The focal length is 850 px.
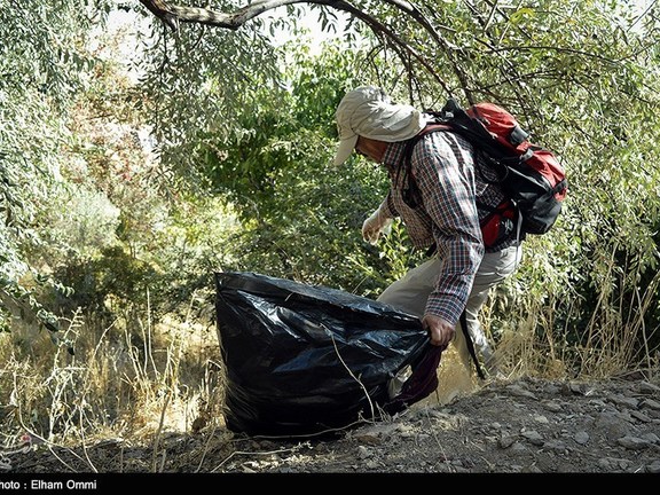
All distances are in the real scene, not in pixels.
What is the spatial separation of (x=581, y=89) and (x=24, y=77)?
3.88m

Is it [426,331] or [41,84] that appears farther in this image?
[41,84]

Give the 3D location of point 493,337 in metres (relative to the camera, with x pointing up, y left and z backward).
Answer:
(-0.67, -1.22, -6.32)

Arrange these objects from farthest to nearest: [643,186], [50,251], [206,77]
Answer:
1. [50,251]
2. [206,77]
3. [643,186]

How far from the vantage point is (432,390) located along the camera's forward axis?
3.64 metres

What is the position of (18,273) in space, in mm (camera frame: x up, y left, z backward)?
(-153, 1845, -5050)

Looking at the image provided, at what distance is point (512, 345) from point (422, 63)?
2.27 metres

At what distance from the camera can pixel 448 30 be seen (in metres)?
5.73

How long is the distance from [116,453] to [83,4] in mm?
4007

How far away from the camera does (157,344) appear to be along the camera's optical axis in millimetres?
9743

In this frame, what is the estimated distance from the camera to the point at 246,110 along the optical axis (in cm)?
662

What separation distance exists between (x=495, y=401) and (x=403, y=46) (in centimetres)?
311

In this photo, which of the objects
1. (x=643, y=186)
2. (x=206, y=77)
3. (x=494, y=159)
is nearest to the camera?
(x=494, y=159)

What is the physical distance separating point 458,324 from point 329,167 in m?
3.69

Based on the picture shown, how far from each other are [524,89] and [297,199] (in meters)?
2.62

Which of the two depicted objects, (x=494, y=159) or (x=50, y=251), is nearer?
(x=494, y=159)

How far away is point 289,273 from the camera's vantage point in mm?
7335

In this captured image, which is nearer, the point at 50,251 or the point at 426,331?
the point at 426,331

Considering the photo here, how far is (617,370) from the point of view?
4.62 metres

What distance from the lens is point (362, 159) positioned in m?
7.53

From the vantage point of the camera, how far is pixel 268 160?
9.90m

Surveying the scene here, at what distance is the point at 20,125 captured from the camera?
5591mm

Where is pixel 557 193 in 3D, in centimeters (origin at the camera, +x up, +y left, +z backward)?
(25, -104, -386)
